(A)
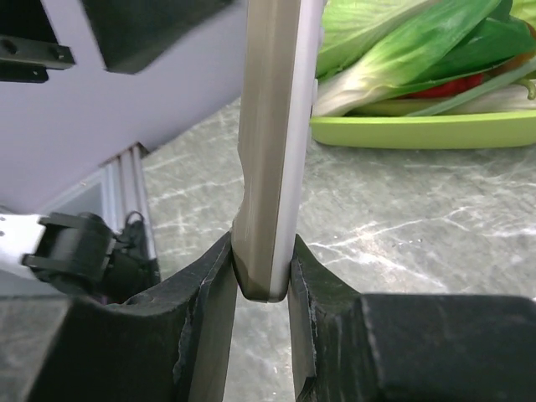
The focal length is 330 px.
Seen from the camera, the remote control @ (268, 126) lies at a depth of 0.095 meters.
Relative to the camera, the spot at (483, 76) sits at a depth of 0.320 meters.
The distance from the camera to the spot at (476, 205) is 0.359 meters.
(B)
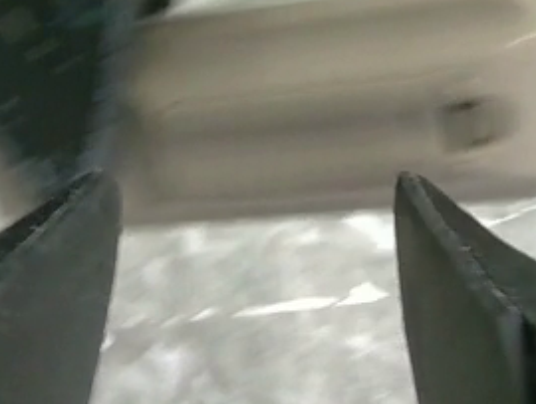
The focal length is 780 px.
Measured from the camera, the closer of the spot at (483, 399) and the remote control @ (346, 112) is the spot at (483, 399).
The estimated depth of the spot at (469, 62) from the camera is 0.143 meters.
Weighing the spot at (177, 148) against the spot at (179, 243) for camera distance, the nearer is the spot at (177, 148).
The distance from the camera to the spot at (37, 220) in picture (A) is 0.359 meters.
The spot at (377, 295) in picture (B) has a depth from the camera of 0.481 meters.
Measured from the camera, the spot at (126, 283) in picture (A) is 0.438 meters away.
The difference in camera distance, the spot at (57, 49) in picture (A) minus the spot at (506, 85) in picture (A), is -0.163 meters.
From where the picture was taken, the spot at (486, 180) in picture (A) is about 0.369 meters away.
